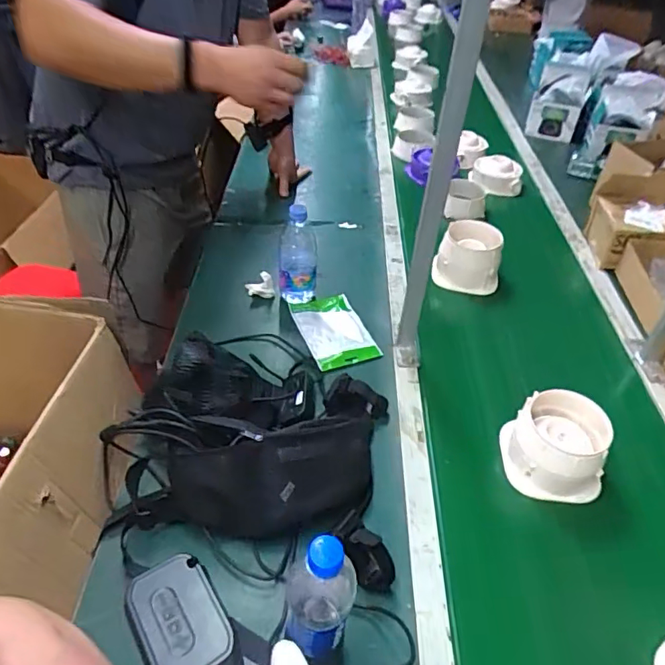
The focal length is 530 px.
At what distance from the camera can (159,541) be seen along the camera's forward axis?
652mm

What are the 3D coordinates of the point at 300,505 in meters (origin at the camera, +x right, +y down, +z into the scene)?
(-0.041, 0.222, 0.675)

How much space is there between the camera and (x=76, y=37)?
2.377 ft

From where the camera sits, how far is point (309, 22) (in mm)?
2149

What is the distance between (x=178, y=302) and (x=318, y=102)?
0.866 metres

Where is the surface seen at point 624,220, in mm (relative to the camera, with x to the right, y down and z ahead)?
(591, -226, 1069)

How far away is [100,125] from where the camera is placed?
40.72 inches

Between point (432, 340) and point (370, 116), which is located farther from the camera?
point (370, 116)

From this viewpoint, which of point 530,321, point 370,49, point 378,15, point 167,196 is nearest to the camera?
point 167,196

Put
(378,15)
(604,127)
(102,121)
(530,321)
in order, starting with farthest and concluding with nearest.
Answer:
(378,15) → (604,127) → (530,321) → (102,121)

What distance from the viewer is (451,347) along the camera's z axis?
1.033 metres

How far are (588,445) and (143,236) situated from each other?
949 millimetres

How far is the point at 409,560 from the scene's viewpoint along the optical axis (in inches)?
26.07

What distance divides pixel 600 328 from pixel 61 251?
163.6 cm

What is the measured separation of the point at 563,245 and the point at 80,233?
114.0 centimetres

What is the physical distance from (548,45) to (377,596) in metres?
1.864

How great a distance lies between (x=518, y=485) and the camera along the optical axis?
0.767m

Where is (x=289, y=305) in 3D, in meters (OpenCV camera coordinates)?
(-0.079, -0.051, 0.985)

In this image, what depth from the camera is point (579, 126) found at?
60.43 inches

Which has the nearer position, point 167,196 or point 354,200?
point 167,196

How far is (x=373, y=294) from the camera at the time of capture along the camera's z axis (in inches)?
44.53

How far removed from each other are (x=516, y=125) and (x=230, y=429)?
141.4 cm
